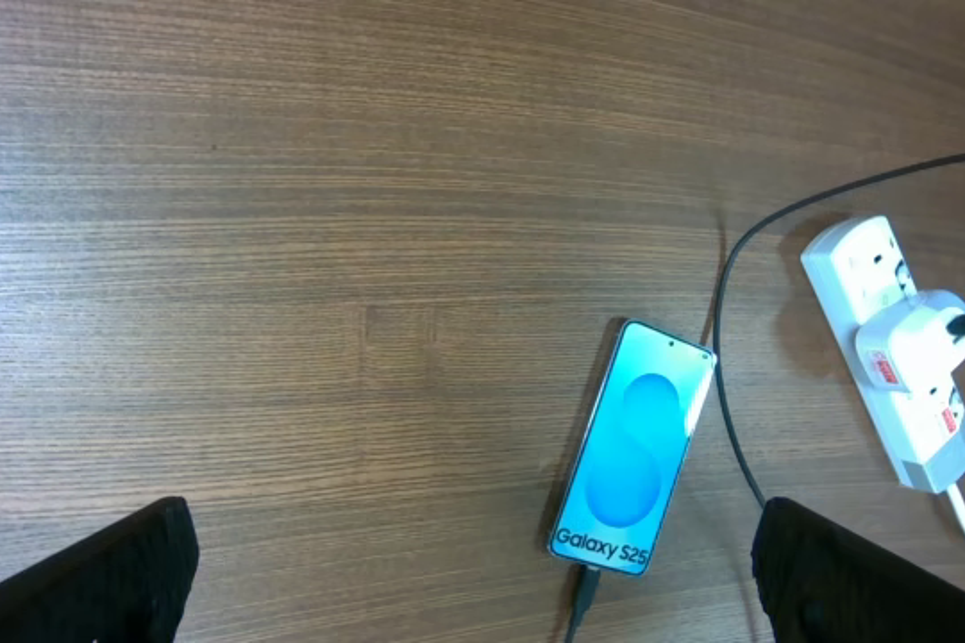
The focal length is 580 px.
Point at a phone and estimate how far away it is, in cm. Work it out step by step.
Pixel: (656, 377)
Edges: (595, 566), (671, 334)
Size in the image = √((671 - 595)² + (566 - 334)²) = 244 px
Physical size ≈ 14.6 cm
Distance from the camera = focal length · physical size / size in the image = 580 · 14.6 / 244 = 34.7 cm
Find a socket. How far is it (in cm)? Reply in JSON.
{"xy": [856, 267], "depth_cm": 37.4}
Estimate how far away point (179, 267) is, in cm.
27.6
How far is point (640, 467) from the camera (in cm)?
34.9
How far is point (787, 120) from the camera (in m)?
0.386
